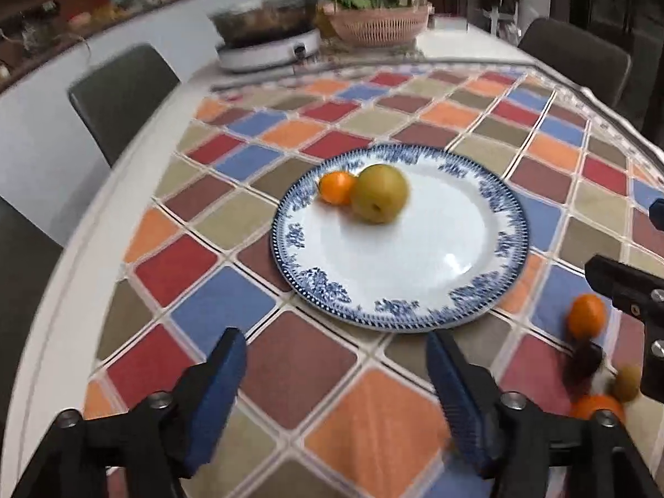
Would a photo of the small orange @ column 335, row 187 taken from the same distance as one of the plate @ column 436, row 267 show it smaller?
yes

If only a small saucer is free to put one down on, which would fit on it less easily, the plate @ column 436, row 267 or the small orange @ column 335, row 187?
the plate

